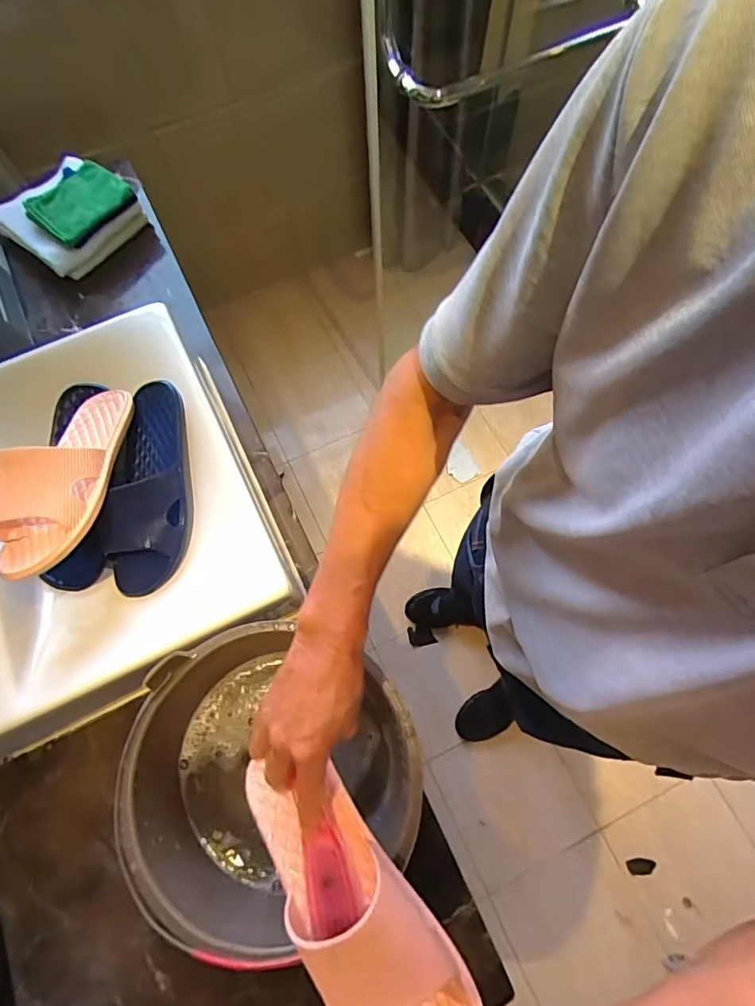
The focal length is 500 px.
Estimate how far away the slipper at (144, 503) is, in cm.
61.3
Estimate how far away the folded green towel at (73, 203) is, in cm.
75.1
